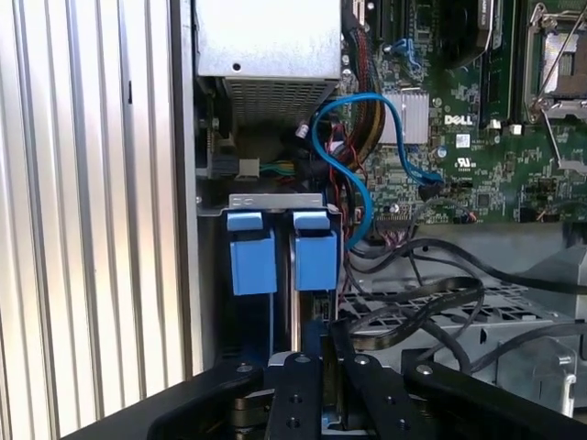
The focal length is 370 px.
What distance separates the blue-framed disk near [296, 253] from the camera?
Roughly 174 mm
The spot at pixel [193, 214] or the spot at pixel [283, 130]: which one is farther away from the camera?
The spot at pixel [283, 130]
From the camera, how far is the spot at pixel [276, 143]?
Roughly 295 mm
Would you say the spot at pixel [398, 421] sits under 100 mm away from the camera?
Yes
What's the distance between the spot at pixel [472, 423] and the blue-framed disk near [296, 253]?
Roughly 103 mm
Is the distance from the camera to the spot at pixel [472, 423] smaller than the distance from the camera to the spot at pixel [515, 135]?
Yes
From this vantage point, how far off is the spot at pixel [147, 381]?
Roughly 321 mm
